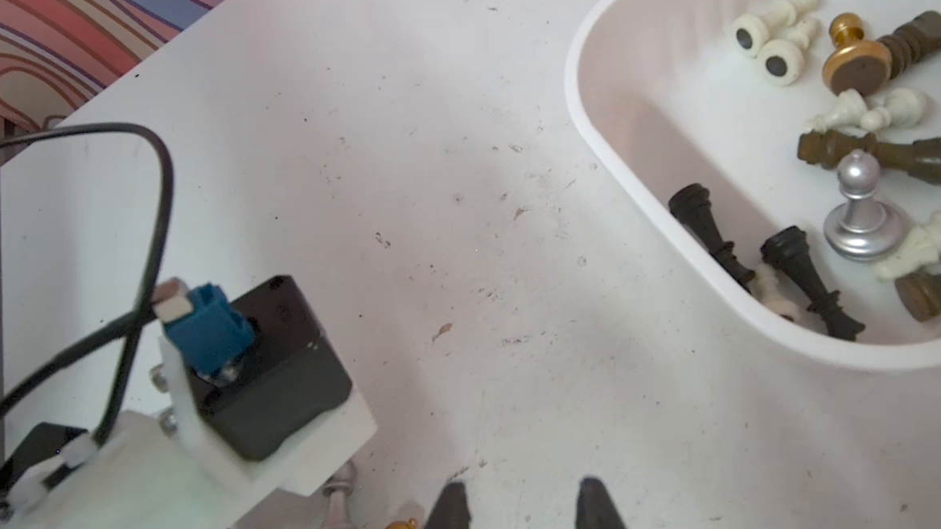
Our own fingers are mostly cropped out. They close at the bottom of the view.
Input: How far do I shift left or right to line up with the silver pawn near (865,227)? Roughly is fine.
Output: Right by 126 millimetres.
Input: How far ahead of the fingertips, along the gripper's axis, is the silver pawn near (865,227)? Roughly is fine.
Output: 116 millimetres.
